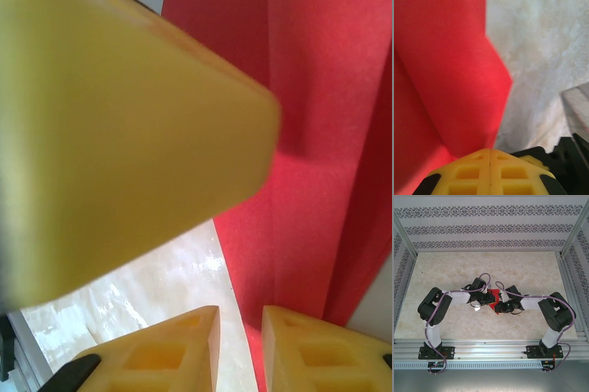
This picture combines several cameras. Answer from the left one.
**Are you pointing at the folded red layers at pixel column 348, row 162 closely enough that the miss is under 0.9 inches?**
No.

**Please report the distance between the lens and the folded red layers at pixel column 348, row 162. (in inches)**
Maybe 2.9 inches.

